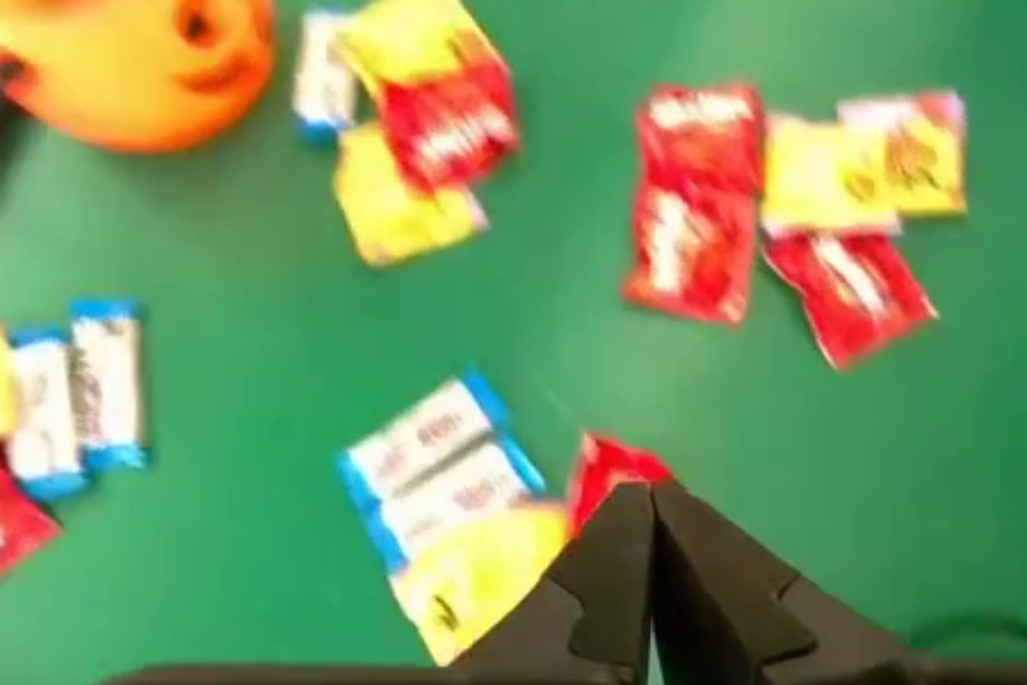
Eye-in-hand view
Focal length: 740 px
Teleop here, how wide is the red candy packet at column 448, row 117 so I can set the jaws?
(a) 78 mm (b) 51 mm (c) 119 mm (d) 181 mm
a
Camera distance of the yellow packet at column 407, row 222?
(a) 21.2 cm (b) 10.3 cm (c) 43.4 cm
c
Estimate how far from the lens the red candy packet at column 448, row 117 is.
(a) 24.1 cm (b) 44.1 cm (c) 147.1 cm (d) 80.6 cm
b
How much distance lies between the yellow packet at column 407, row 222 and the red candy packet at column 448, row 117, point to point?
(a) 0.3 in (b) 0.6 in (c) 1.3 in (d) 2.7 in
d
